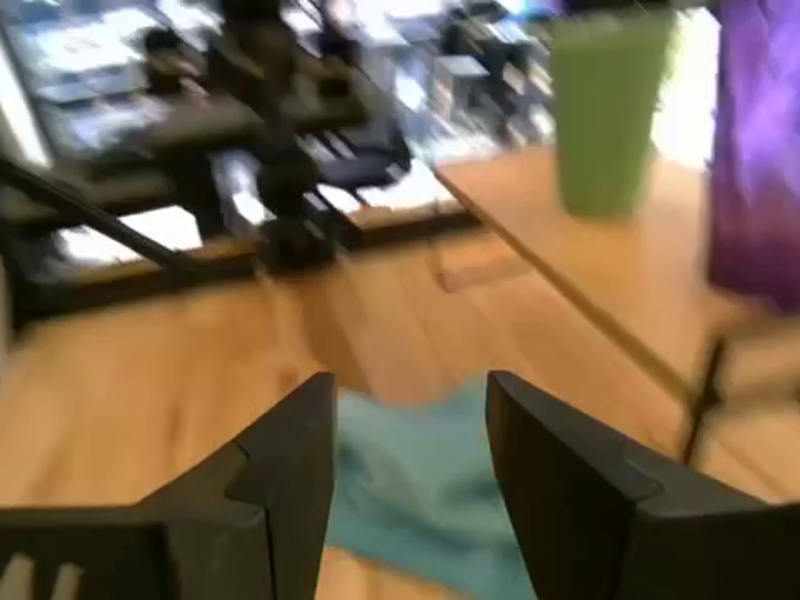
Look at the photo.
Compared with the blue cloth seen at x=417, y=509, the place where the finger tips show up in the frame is higher.
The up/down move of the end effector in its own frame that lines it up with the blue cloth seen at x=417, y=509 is 6.9 inches down.
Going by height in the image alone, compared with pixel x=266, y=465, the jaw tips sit higher.
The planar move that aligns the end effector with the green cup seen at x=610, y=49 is 5.5 inches to the right and 3.3 inches up.
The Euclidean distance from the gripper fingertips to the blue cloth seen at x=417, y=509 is 9.4 inches.
